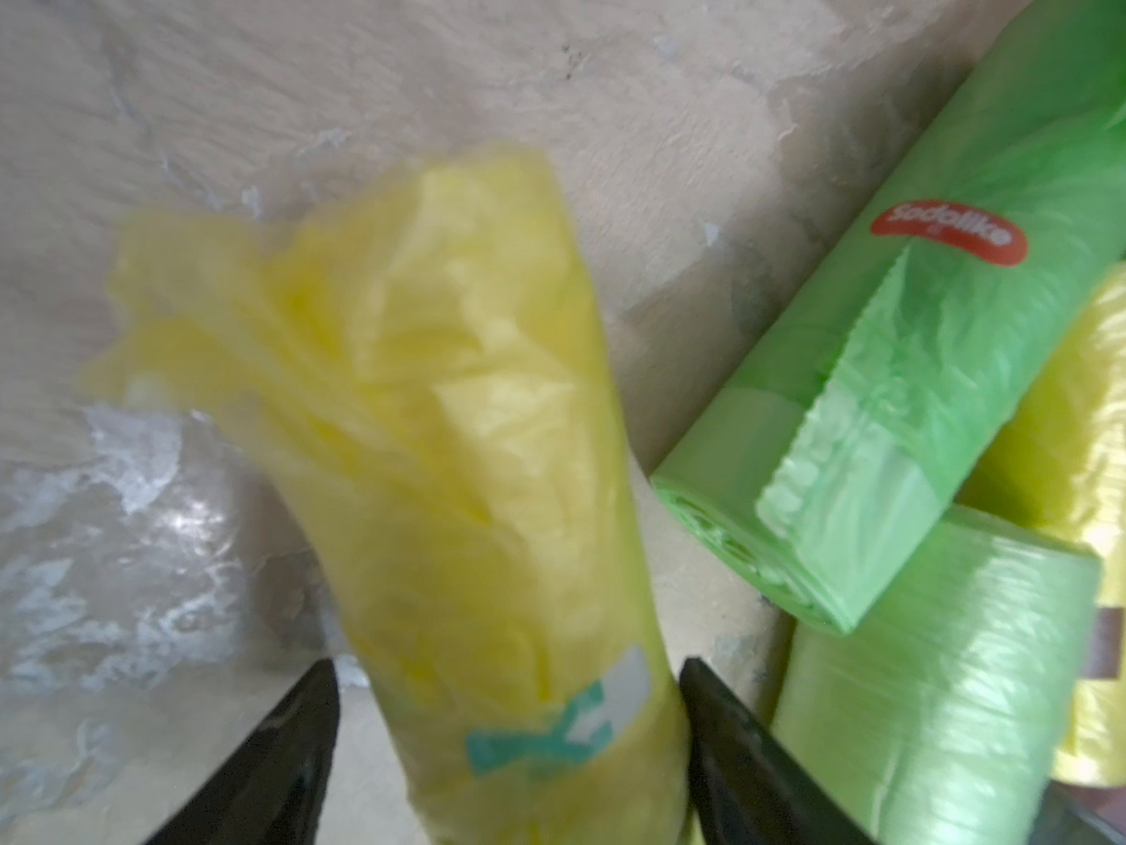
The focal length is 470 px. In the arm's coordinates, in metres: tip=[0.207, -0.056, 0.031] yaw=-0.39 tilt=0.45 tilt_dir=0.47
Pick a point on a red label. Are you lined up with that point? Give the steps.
Red label: pixel (951, 232)
Where the gripper would land: (490, 634)
Gap right in the picture: about 0.083 m
Gap up in the picture: about 0.083 m
Picture right, in the arm's axes = (cos(yaw), sin(yaw)) = (cos(-0.39), sin(-0.39)) = (0.925, -0.380)
Picture up, in the arm's axes = (-sin(yaw), cos(yaw)) = (0.380, 0.925)
Move = gap right * picture right + gap up * picture up = 0.083 * (0.925, -0.380) + 0.083 * (0.380, 0.925) = (0.108, 0.045) m
Goal = tip + move = (0.207, -0.056) + (0.108, 0.045) = (0.315, -0.011) m
Length of the move = sqrt(0.108^2 + 0.045^2) = 0.117 m
Lined up (within 0.02 m)? 0.117 >= 0.02, so no
